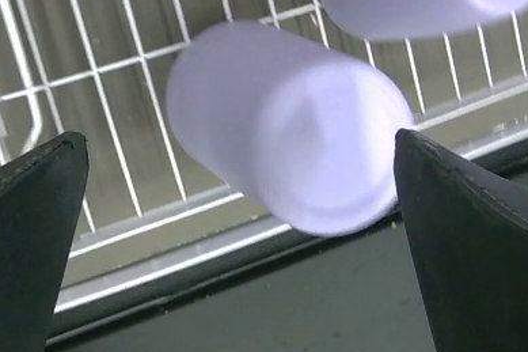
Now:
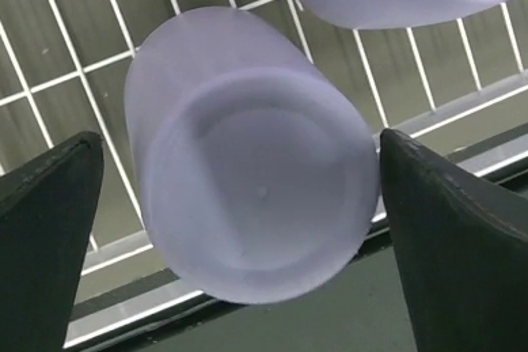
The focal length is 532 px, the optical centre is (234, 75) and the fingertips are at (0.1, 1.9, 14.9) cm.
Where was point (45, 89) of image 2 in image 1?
[110, 70]
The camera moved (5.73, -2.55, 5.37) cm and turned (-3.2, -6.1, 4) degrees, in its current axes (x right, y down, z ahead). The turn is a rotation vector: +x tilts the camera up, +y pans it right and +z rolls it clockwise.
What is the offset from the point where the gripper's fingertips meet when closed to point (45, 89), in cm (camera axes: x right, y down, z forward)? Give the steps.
Match in image 1: (110, 70)
Lens distortion: small
Corrected for the turn = (110, 70) rotated by (3.2, 6.1, -4) degrees = (167, 47)
Disparity in x = 167 − 45 = 122 px
Pixels from centre = 167 − 234 = -67 px
Depth = (focal length × move right − pixels from centre × move ahead) / disparity = (532 × 5.73 − (-67) × 5.37) / 122 = (3048.36 − (-359.79)) / 122 = 3408.15 / 122 = 27.9 cm
Right of the camera = (x − centre x) × depth / focal length = (45 − 234) × 27.9 / 532 = -9.9 cm
Down from the camera = (y − centre y) × depth / focal length = (89 − 75) × 27.9 / 532 = 0.7 cm
From the fingertips = (right, down, depth) − fingertips = (-9.9, 0.7, 27.9) − (0.1, 1.9, 14.9) = (-10.0, -1.2, 13.0) cm
Is that point where the fingertips would close? no
